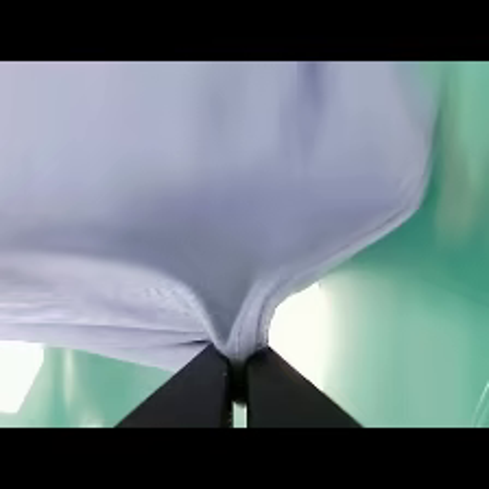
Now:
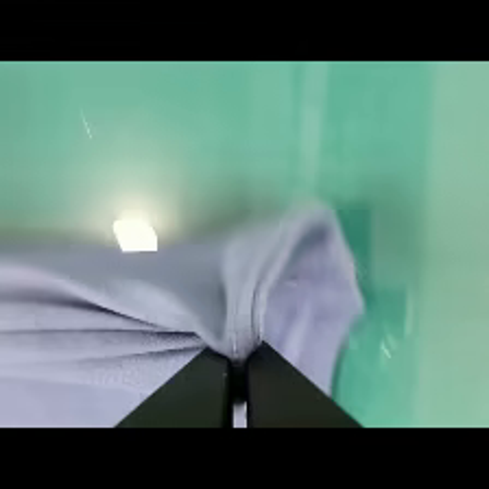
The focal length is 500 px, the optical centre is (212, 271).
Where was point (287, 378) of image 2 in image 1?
on the gripper
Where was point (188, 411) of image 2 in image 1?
on the gripper
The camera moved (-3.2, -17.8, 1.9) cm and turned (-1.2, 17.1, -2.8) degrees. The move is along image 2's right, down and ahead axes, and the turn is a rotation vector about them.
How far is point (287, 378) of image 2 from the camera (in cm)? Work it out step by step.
In image 1: it moves with the camera, so can't triangulate
Estimated depth: about 12.8 cm
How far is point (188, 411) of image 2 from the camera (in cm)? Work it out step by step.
In image 1: it moves with the camera, so can't triangulate
Estimated depth: about 10.9 cm
